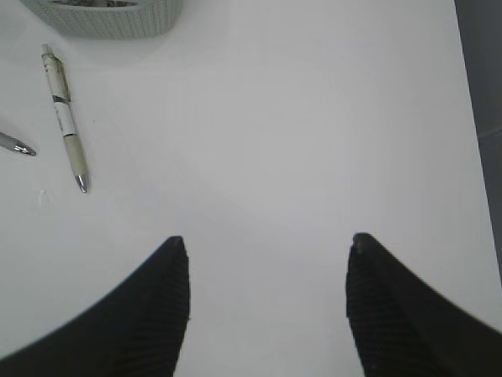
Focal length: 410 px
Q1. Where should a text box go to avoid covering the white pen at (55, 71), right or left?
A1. right

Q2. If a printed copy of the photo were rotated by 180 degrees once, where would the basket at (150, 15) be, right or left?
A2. right

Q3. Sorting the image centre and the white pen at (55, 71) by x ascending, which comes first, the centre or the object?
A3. the object

